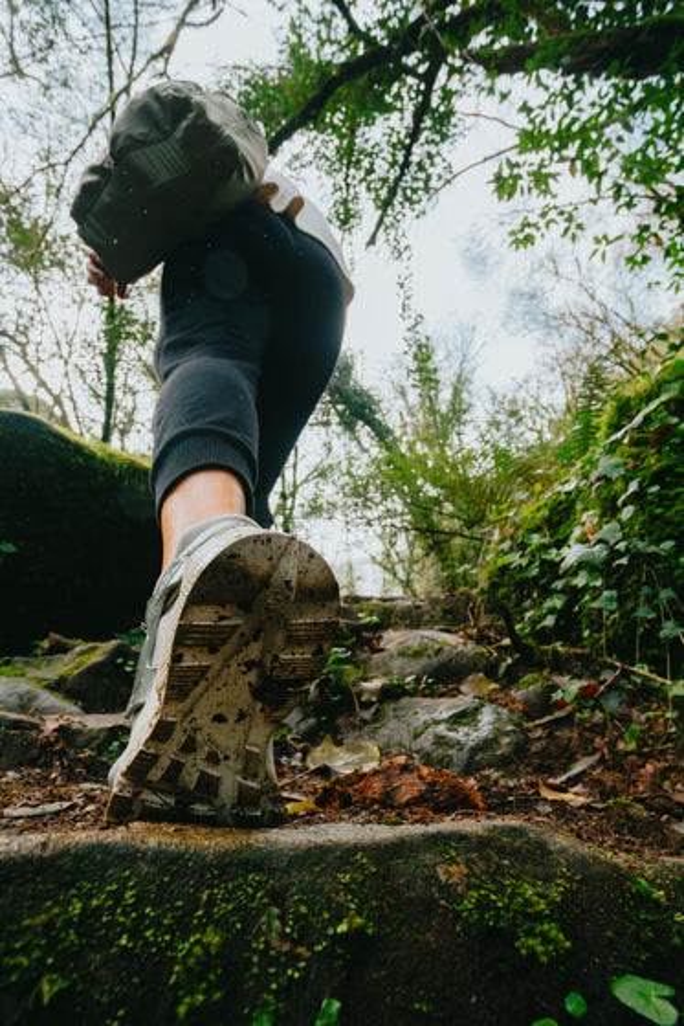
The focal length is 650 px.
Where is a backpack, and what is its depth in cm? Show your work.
Pixel: (167, 175)
Opposite edges: (96, 252), (235, 103)
Apparent size = √((235 − 96)² + (252 − 103)²) = 204 px
Physical size ≈ 38.0 cm
Depth = focal length × physical size ÷ apparent size = 650 × 38.0 ÷ 204 = 121.1 cm
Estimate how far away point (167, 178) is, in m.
1.187
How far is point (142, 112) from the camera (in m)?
1.215
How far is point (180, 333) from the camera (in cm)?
124.1
